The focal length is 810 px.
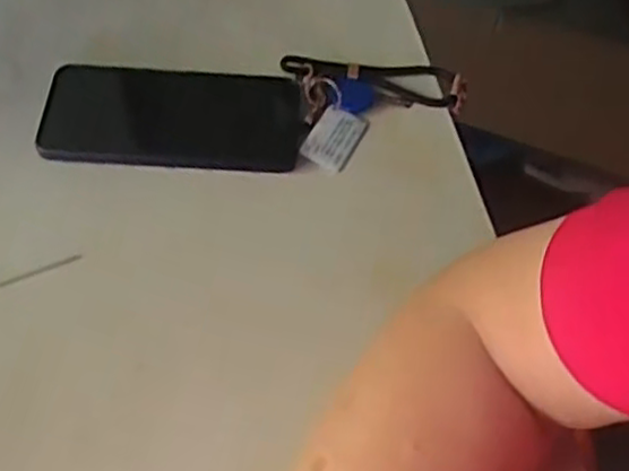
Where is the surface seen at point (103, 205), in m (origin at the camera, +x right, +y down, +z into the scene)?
(-0.130, -0.019, 0.499)

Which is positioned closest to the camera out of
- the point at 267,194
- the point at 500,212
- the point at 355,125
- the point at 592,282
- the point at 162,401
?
the point at 592,282

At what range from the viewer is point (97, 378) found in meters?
0.441

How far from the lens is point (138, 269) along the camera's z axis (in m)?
0.475

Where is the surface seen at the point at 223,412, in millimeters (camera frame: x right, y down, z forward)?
(-47, 91, 419)

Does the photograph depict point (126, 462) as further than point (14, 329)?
No

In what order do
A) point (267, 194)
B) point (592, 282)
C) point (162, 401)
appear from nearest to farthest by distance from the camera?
point (592, 282) → point (162, 401) → point (267, 194)

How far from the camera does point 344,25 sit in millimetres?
699

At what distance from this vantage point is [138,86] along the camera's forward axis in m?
0.561

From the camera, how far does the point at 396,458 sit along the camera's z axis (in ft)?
1.185

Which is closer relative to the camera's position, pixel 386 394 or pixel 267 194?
pixel 386 394

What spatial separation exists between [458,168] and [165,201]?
196 millimetres

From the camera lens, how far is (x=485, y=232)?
50.5 cm

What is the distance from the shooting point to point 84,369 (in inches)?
17.51

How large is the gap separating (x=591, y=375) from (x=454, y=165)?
23.2cm

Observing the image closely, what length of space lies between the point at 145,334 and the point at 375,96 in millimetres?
234

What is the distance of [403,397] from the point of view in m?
0.373

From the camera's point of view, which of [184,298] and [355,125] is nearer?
[184,298]

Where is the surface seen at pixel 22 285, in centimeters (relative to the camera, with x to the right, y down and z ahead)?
(-16.9, 2.9, 47.3)

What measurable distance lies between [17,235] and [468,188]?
11.22 inches

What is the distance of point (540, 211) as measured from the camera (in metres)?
1.017

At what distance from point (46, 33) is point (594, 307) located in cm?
42.9

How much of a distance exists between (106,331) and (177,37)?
0.842ft
